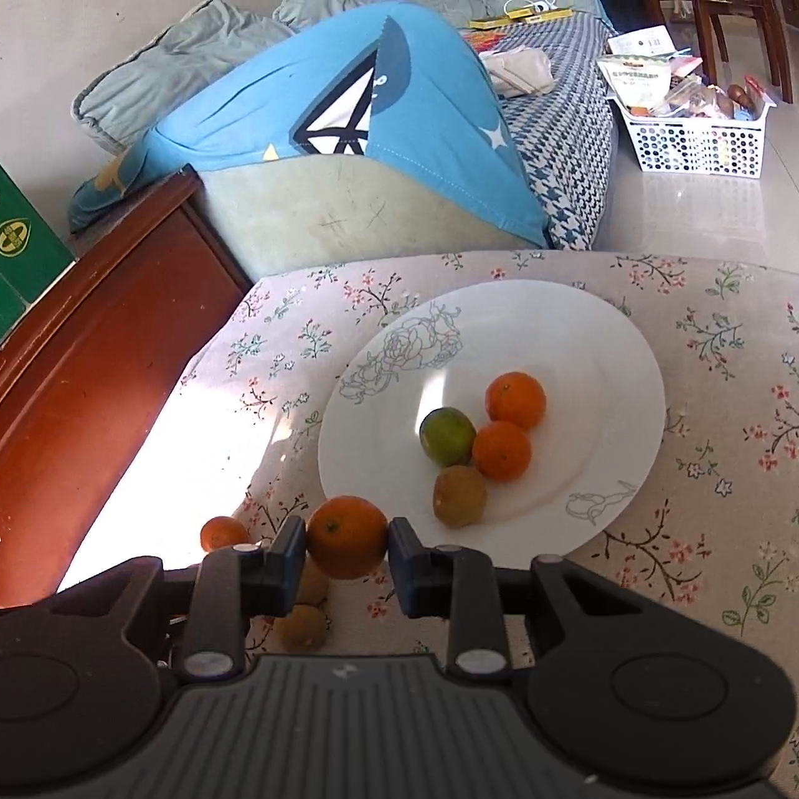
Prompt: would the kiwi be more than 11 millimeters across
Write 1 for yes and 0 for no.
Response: 1

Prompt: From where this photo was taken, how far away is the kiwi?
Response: ~211 millimeters

